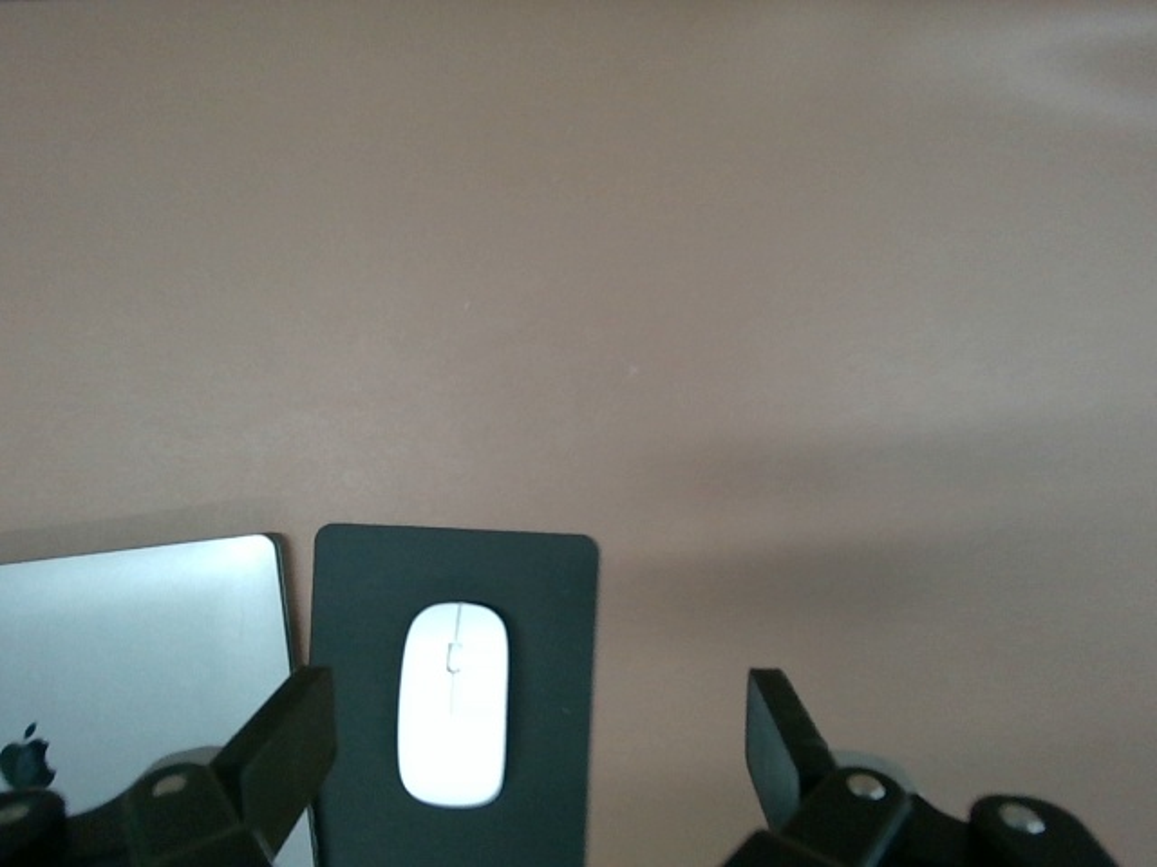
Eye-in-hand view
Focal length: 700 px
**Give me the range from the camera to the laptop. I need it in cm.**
38.7 centimetres

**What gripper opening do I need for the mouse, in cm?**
6.0 centimetres

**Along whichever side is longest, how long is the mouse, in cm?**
11.3 centimetres

